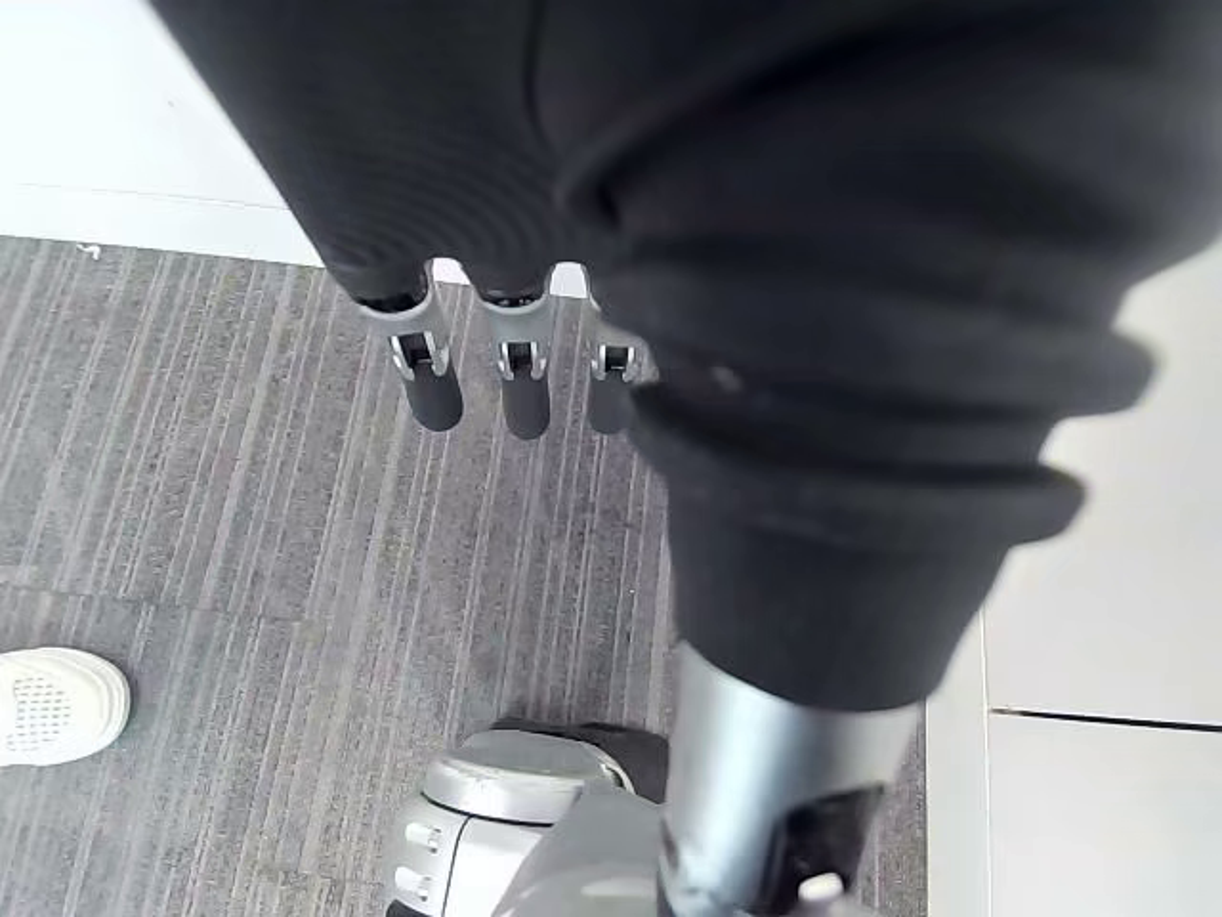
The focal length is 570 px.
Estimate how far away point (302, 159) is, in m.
0.070
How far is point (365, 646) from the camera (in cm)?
57.3
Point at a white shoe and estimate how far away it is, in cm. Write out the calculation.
Location: (60, 698)
Opposite edges: (65, 648), (65, 763)
Span in the image = 763 - 648 = 115 px
Actual span ≈ 10.6 cm
Distance from the camera = focal length * actual span / span in the image = 570 * 10.6 / 115 = 52.5 cm
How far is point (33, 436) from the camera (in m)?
0.606
